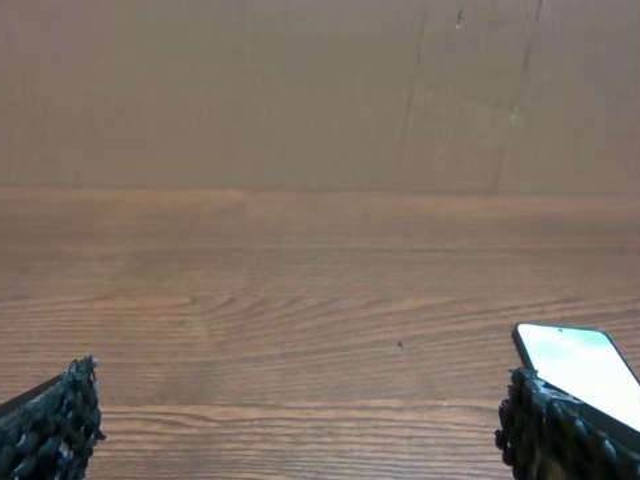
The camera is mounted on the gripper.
**How far does the camera sit from the cardboard wall at (307,94)? A rough figure will do.**
0.55m

**Work out how far the point at (458,88) is from the camera's viewpoint. A rough figure will do.**
0.56m

**How much farther into the scene does the point at (142,168) lie than the point at (322,282)? A rough figure will do.**
0.16m

**How far does the point at (134,455) sit from the point at (582,150)? A rough figure will do.**
0.65m

**How far away does the point at (88,190) sit from the point where this was shot? A rough figure will do.**
0.58m

**Estimate how far from the lens the point at (582,150) is. A rough figure will do.**
0.61m

**How much further from the camera does the point at (491,400) appear to be than the point at (134,455)? A rough figure will do.**
0.05m

